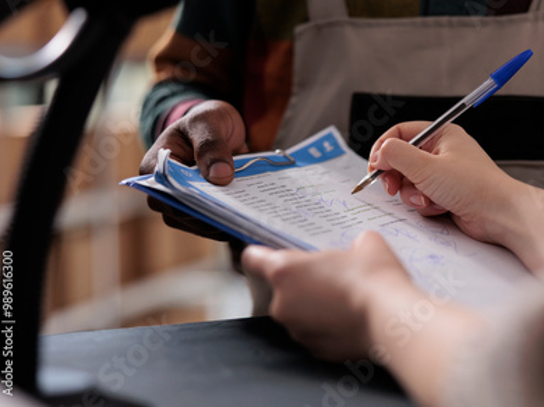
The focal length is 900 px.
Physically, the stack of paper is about 25.0 cm in length.
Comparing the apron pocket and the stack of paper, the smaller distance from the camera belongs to the stack of paper.
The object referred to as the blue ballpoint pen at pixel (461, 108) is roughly 15.4 cm long.
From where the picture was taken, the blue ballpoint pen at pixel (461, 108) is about 60.7 cm away.
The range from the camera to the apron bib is 74.8 cm.
